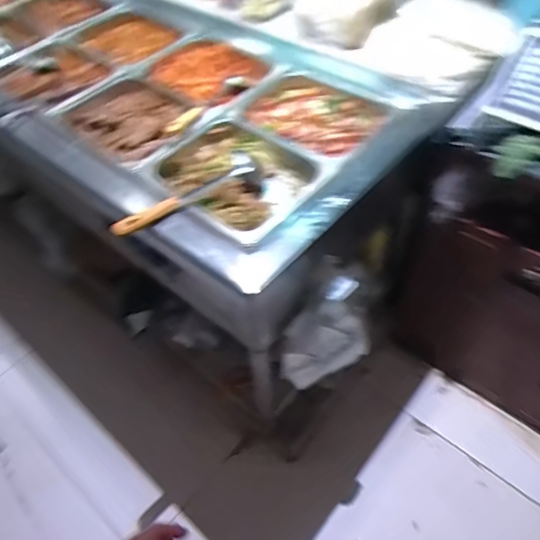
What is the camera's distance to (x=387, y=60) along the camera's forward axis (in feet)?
3.83

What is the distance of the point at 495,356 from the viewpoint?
49.82 inches

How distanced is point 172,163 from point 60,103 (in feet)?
1.25

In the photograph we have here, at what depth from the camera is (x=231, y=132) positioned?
40.78 inches

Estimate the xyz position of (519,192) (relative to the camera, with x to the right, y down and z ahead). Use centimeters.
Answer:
(54.2, -16.8, 101.9)

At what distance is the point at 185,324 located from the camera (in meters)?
1.34

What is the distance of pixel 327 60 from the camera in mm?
1194

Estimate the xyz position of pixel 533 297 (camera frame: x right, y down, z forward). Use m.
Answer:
(0.629, 0.065, 1.119)

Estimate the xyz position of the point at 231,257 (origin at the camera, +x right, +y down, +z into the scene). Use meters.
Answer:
(-0.067, -0.022, 0.816)

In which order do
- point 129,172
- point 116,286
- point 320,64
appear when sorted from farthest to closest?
point 116,286, point 320,64, point 129,172

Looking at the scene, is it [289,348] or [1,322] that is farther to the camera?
[1,322]

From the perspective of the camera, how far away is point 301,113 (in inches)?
44.17

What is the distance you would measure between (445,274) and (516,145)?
0.36 metres

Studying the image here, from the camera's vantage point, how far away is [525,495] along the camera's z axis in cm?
127.4

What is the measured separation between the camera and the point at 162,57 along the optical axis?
1.26 meters

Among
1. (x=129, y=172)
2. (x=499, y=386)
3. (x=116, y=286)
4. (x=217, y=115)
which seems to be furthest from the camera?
(x=116, y=286)

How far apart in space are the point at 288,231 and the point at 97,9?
3.573 feet

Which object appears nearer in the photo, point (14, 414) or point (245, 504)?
point (245, 504)

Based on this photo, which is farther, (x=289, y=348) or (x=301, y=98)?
(x=301, y=98)

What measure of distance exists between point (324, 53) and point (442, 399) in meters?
1.05

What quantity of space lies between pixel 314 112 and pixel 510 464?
3.620 ft

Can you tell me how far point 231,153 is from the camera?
3.288ft

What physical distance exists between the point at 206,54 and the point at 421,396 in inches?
45.88
